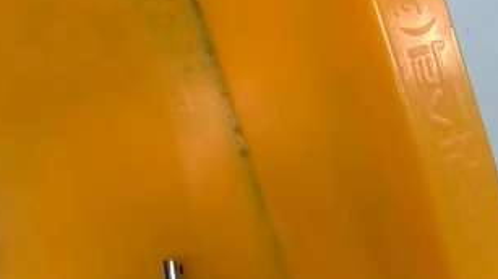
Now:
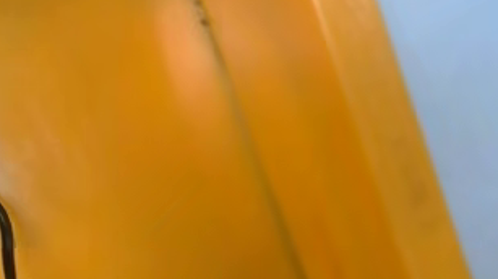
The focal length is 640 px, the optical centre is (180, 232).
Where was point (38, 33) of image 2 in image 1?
[50, 157]
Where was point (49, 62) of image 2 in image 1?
[61, 192]
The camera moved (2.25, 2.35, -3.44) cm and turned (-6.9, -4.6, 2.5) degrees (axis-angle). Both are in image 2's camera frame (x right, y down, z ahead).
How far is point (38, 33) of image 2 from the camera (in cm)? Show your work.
In image 1: (50, 157)
Lens distortion: small
With the camera's turn undone = (50, 157) rotated by (6.9, 4.6, -2.5) degrees = (96, 84)
Disparity in x = 96 - 38 = 58 px
Pixels from centre = 96 - 180 = -84 px
Depth = (focal length * move right - pixels from centre * move ahead) / disparity = (640 * 2.25 - (-84) * (-3.44)) / 58 = (1440 - 288.96) / 58 = 1151.04 / 58 = 19.8 cm
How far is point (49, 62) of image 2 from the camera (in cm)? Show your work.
In image 1: (61, 192)
Lens distortion: small
With the camera's turn undone = (61, 192) rotated by (6.9, 4.6, -2.5) degrees = (109, 119)
Disparity in x = 109 - 49 = 60 px
Pixels from centre = 109 - 180 = -71 px
Depth = (focal length * move right - pixels from centre * move ahead) / disparity = (640 * 2.25 - (-71) * (-3.44)) / 60 = (1440 - 244.24) / 60 = 1195.76 / 60 = 19.9 cm
